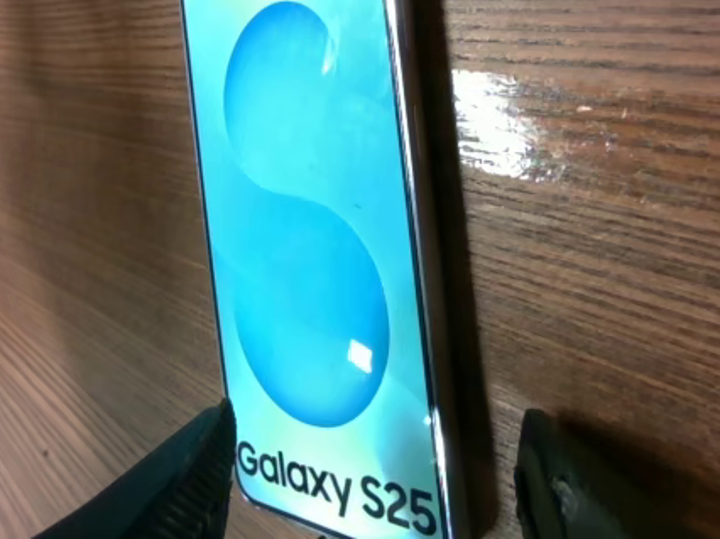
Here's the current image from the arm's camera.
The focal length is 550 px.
From this vantage point, how far off is the phone located at (301,65), in centimeters? Answer in JSON.
=> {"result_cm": 10.9}
image from the wrist: is it up or down to get on the phone located at (301,65)
Answer in JSON.
=> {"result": "up"}
So is the phone located at (301,65) left of the fingers, or right of them? Answer in JSON.
=> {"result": "left"}
